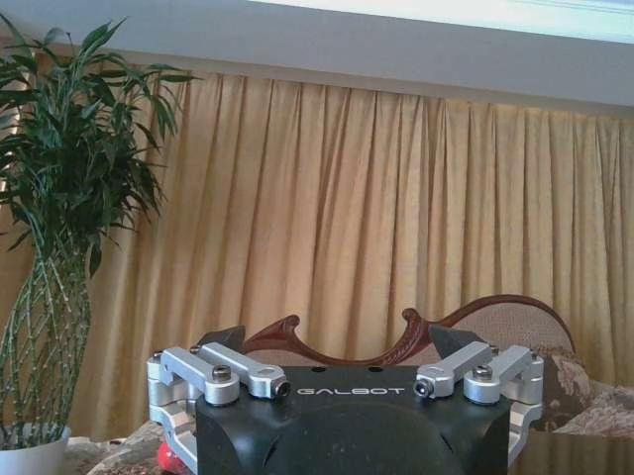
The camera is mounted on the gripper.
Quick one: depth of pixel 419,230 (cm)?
241.5 centimetres
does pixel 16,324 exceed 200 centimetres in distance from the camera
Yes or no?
no
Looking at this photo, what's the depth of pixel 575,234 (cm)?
253.2 centimetres
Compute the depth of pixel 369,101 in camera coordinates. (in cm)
254.2 centimetres
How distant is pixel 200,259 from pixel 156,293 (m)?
0.318 metres
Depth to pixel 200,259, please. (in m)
2.348 metres
